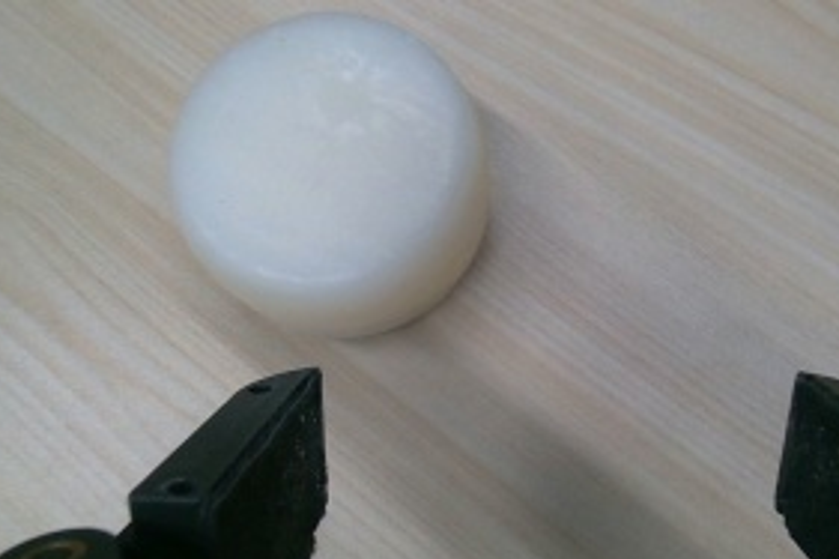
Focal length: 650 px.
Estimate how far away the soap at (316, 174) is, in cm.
12.9
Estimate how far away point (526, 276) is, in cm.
15.7
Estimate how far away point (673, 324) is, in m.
0.153
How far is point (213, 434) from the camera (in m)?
0.076
